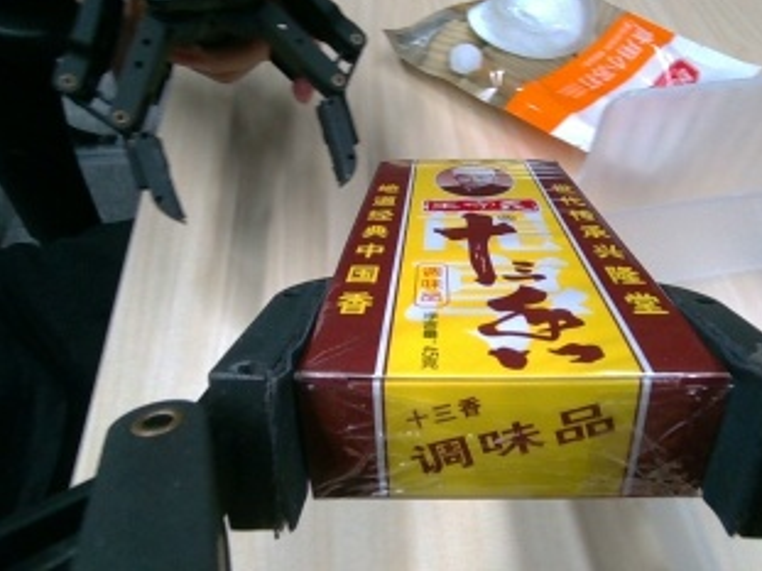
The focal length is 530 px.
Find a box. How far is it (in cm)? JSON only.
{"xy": [513, 376], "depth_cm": 6.7}
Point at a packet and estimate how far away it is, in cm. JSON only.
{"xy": [554, 91], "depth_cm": 32.9}
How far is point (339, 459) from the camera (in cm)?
7.2
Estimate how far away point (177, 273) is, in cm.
27.7
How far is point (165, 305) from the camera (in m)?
0.266
